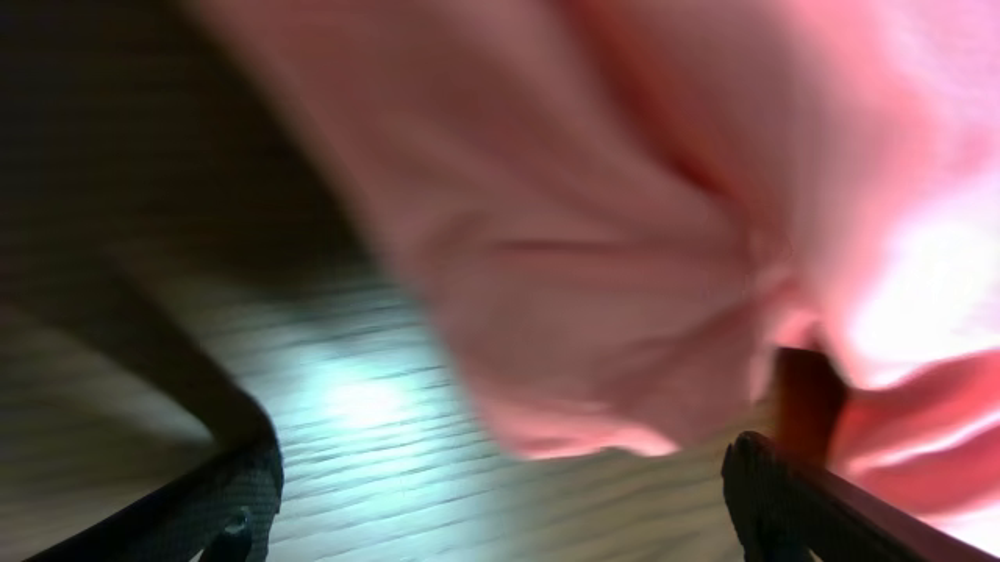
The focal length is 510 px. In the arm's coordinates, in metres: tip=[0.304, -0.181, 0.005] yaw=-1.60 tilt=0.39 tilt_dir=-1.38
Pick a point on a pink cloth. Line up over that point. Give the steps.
Pink cloth: pixel (672, 184)
Spot straight below the gripper: (472, 415)
Offset right in the image ≈ 0.040 m
Offset up in the image ≈ 0.048 m
Image right, in the arm's axes = (cos(yaw), sin(yaw)) = (cos(-1.60), sin(-1.60)) = (-0.029, -1.000)
Image up, in the arm's axes = (-sin(yaw), cos(yaw)) = (1.000, -0.029)
Move = offset right * image right + offset up * image up = 0.040 * (-0.029, -1.000) + 0.048 * (1.000, -0.029) = (0.047, -0.041) m
New position = tip + move = (0.304, -0.181) + (0.047, -0.041) = (0.351, -0.222) m
Length of the move = sqrt(0.047^2 + (-0.041)^2) = 0.062 m
Already lined up (within 0.02 m)? 0.062 >= 0.02, so no
